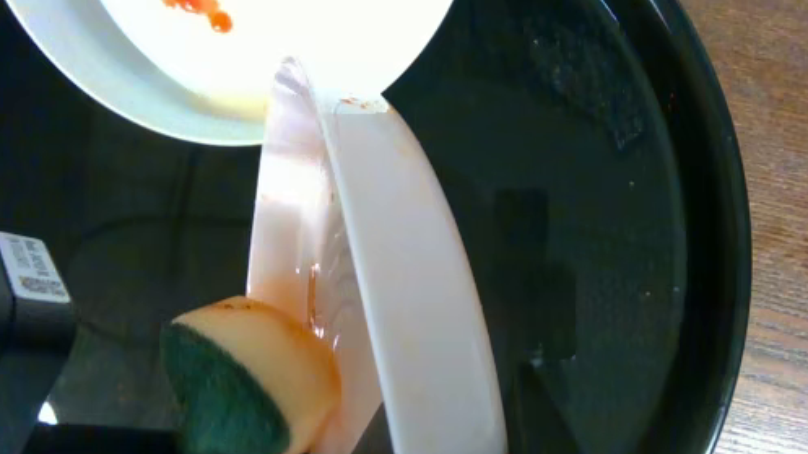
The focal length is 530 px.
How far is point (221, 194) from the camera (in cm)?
22.2
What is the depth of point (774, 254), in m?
0.20
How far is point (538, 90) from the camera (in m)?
0.21
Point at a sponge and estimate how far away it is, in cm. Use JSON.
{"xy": [249, 363], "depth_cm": 14.5}
